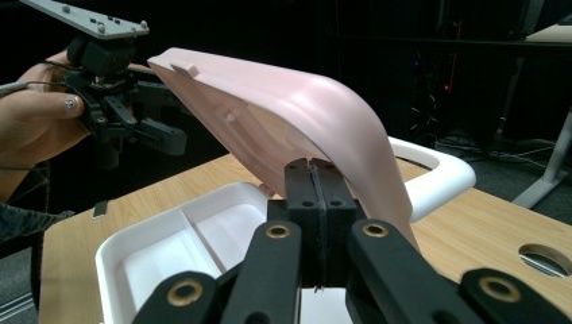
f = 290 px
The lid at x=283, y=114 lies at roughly 0.088 m from the camera.
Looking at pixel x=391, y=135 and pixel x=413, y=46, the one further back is pixel x=391, y=135.
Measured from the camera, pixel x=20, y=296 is 1.251 m away.
